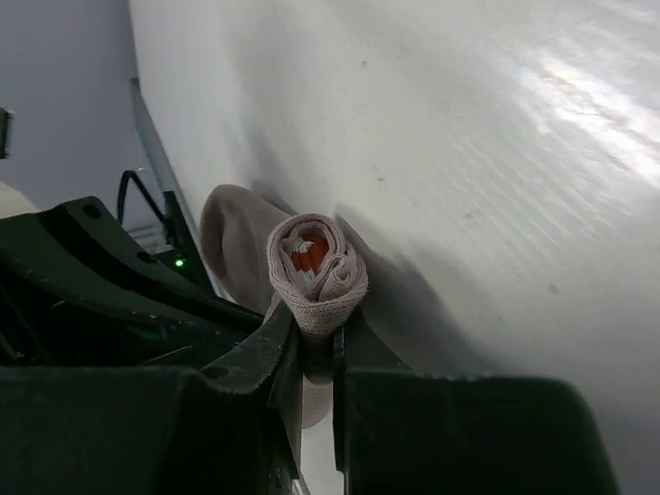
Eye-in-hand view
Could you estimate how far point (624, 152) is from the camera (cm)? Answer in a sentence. Point (624, 152) has a depth from the camera of 6.4cm.
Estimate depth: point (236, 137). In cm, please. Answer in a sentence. The camera is separated from point (236, 137) by 22.7cm.
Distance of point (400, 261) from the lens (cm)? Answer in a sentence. The estimated depth of point (400, 261) from the camera is 12.3cm.
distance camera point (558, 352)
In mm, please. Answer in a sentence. From where the picture was taken, point (558, 352) is about 83mm away.
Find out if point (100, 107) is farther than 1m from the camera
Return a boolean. False
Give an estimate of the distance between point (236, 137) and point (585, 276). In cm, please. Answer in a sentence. Taking depth into account, point (236, 137) and point (585, 276) are 19.6cm apart.
